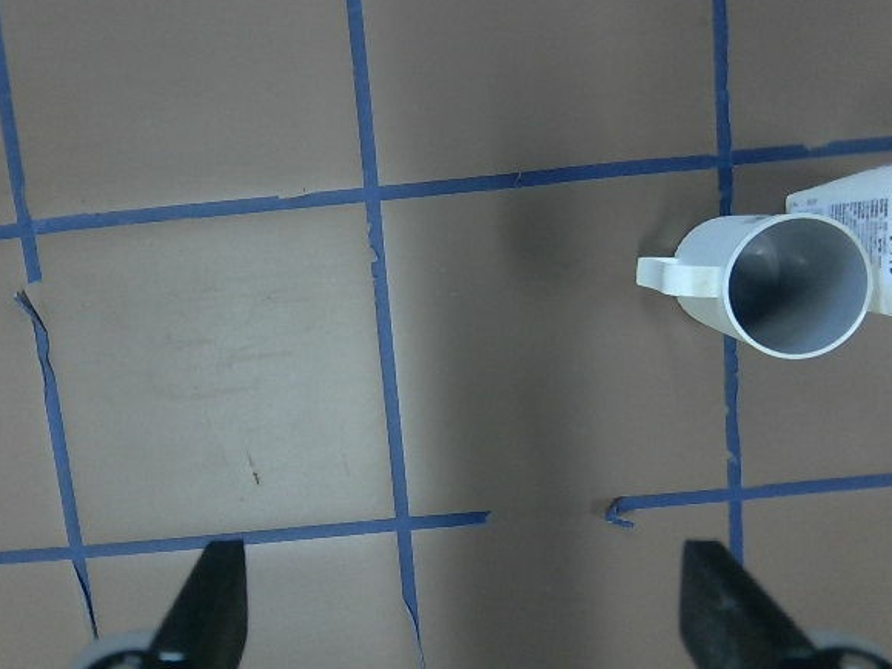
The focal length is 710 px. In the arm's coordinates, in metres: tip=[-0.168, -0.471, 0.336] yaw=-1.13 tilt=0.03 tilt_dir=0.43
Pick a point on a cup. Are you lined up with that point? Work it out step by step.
Cup: pixel (780, 282)
Going straight down, the gripper lands at: (424, 342)
Offset right in the picture ≈ 0.241 m
Offset up in the picture ≈ 0.037 m
Picture right, in the arm's axes = (cos(yaw), sin(yaw)) = (cos(-1.13), sin(-1.13)) = (0.427, -0.904)
Picture up, in the arm's axes = (-sin(yaw), cos(yaw)) = (0.904, 0.427)
Move = offset right * picture right + offset up * picture up = 0.241 * (0.427, -0.904) + 0.037 * (0.904, 0.427) = (0.136, -0.202) m
Target = tip + move = (-0.168, -0.471) + (0.136, -0.202) = (-0.032, -0.673) m
Distance to move = sqrt(0.136^2 + (-0.202)^2) = 0.244 m
Lined up (within 0.02 m)? 0.244 >= 0.02, so no
